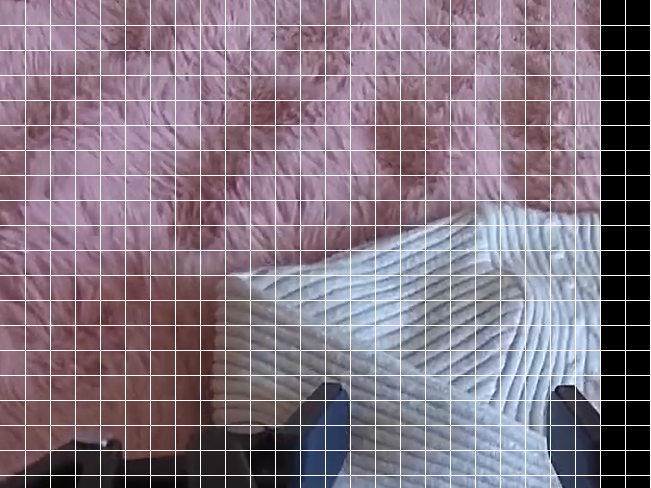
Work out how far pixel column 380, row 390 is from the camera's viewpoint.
Approximately 0.18 meters.
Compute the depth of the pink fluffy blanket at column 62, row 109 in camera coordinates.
Approximately 0.25 meters.
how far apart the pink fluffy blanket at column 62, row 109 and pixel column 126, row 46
Approximately 0.06 meters.
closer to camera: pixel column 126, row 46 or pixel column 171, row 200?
Pixel column 171, row 200.
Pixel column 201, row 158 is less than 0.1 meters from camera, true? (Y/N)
N.
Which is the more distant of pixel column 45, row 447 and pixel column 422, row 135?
Pixel column 422, row 135.
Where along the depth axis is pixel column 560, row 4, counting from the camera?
Approximately 0.55 meters.
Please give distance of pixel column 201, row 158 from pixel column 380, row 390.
Approximately 0.12 meters.
